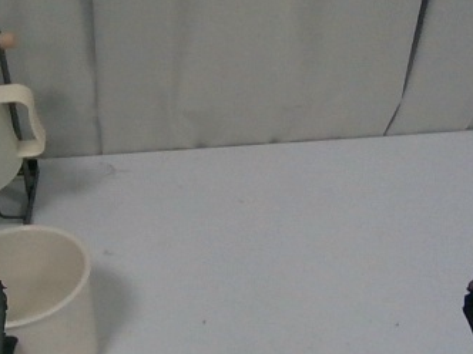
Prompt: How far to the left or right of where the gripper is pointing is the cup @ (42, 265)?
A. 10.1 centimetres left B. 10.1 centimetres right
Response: A

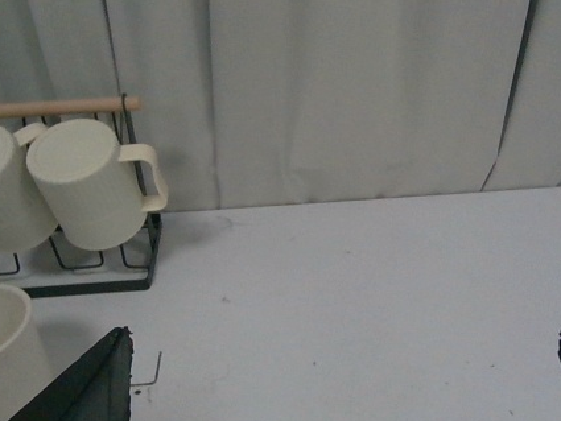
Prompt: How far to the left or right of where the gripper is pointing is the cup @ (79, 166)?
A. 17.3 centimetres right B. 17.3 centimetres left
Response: B

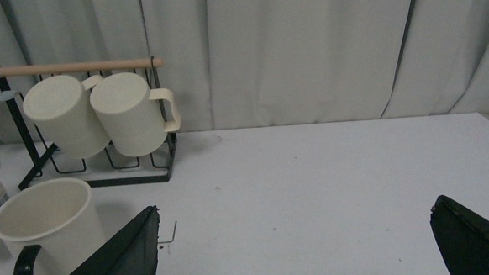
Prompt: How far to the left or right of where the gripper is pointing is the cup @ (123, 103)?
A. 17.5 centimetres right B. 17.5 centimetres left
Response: B

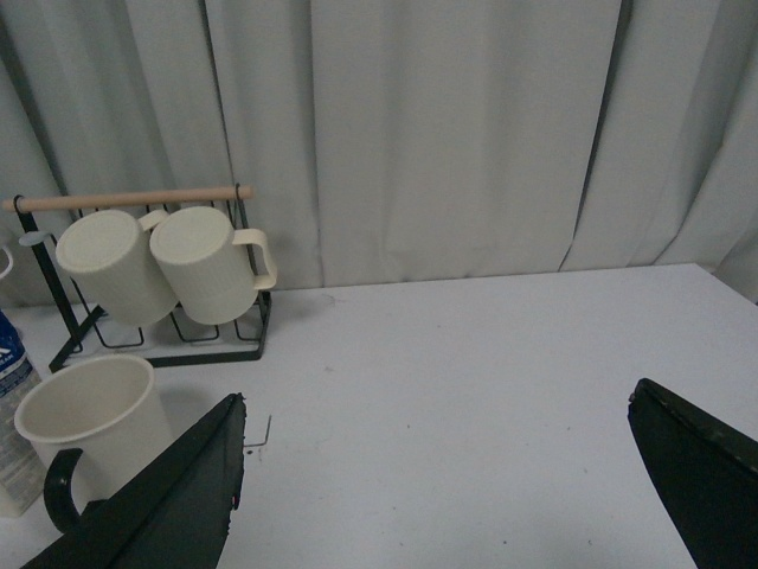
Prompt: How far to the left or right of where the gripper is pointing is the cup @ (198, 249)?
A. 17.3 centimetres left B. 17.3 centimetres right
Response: A

